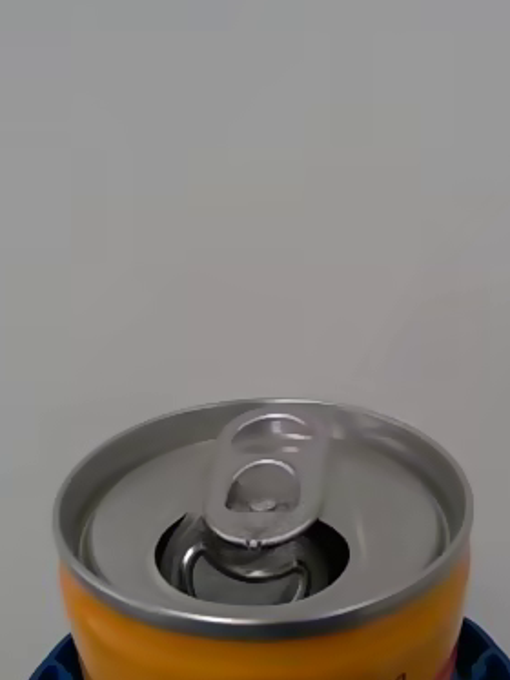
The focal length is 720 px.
Operator: The spot at pixel <126, 350> is how far from the spot at pixel <15, 644> in centimeters? A rough figure will do.
Robot: ~12 centimeters
Operator: For the log: distance between the spot at pixel <430, 161> and the spot at pixel <290, 360> in centimeters? A rough figure will do.
Robot: About 7 centimeters, straight-line.
Operator: The spot at pixel <505, 285> to the spot at pixel <314, 307>, how far in centimeters? A rough figure will do.
Robot: That's roughly 5 centimeters.
Operator: At what distance from the camera does the spot at pixel <377, 352> appear in centimeters? A rough figure will do.
Robot: Roughly 20 centimeters.
Operator: Does the spot at pixel <505, 285> lie beyond 40 centimeters of the camera? True or false?
Robot: false
Operator: What's the depth to the spot at pixel <15, 644> in centimeters? A rough figure will do.
Robot: Looks like 24 centimeters.
Operator: How far back from the lens is the spot at pixel <126, 350> in centimeters? A rough figure will do.
Robot: The spot at pixel <126, 350> sits about 21 centimeters away.
Operator: Can you tell how far the spot at pixel <314, 307> is from the camera in centimeters? A rough figure will do.
Robot: Maybe 20 centimeters.
